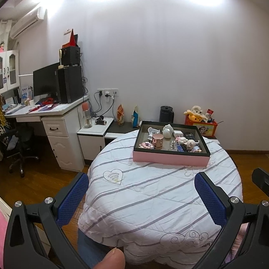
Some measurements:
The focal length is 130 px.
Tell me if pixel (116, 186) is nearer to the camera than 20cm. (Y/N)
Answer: N
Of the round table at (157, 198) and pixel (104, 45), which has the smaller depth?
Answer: The round table at (157, 198)
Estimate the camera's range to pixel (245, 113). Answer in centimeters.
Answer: 122.5cm
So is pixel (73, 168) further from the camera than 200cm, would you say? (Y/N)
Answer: N
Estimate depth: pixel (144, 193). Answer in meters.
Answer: 0.337m
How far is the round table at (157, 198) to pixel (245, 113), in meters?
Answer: 1.766m
